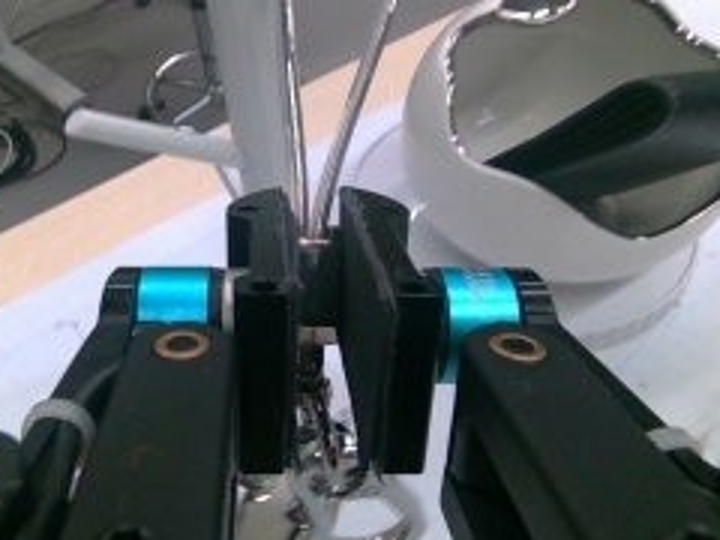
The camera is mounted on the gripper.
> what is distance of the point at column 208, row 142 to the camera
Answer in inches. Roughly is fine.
7in
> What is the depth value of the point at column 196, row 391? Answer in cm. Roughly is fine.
7cm
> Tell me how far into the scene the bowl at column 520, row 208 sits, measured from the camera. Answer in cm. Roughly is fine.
25cm
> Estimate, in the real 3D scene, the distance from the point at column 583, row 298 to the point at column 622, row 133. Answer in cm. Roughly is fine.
11cm
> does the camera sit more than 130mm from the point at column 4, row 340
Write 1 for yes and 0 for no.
1
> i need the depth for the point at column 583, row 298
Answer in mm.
303mm
